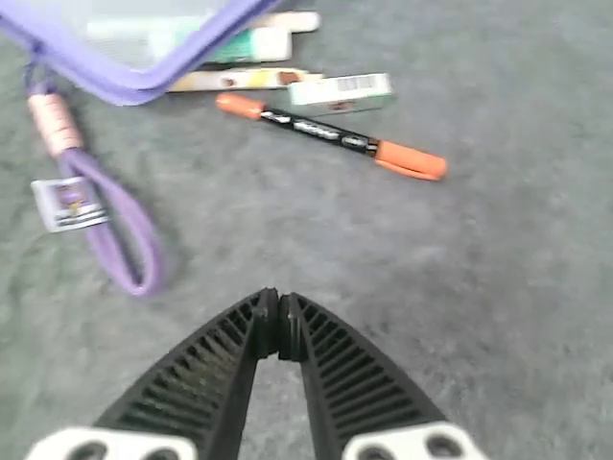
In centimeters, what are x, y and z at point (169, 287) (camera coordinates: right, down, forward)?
(-7.4, 3.1, 23.6)

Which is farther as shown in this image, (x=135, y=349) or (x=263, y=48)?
(x=263, y=48)

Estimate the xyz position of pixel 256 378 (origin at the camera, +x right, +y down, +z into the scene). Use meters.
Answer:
(-0.026, 0.077, 0.225)

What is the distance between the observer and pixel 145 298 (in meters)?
0.23

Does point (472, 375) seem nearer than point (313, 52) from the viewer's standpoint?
Yes

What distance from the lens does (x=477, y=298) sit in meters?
0.25

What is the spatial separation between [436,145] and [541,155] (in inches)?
2.79

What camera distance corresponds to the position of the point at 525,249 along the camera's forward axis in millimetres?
259

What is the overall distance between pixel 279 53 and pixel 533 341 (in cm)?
22.8

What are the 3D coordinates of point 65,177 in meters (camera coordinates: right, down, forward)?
(-0.136, -0.030, 0.249)

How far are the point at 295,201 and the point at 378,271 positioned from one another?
6.3 centimetres

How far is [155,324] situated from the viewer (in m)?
0.23

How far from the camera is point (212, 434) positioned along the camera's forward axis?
7.8cm

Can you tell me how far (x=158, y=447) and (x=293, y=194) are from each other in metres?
0.20

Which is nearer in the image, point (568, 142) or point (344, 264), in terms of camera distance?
point (344, 264)

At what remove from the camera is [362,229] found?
25.4 centimetres

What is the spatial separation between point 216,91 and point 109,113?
0.211 feet

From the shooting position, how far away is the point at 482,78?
296mm

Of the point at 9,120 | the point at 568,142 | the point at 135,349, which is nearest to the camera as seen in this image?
the point at 135,349

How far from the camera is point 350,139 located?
262mm

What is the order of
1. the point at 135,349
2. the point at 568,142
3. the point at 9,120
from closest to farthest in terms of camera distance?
the point at 135,349
the point at 9,120
the point at 568,142

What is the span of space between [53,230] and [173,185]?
6.7 cm

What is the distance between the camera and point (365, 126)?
277 millimetres
